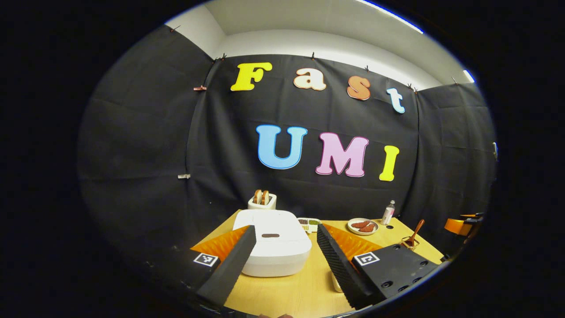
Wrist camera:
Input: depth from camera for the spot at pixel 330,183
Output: 881mm.
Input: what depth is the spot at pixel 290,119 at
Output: 896mm.
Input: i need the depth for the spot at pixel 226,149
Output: 901mm.
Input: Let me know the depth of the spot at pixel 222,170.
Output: 924mm.
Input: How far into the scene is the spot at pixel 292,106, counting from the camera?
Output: 887mm.
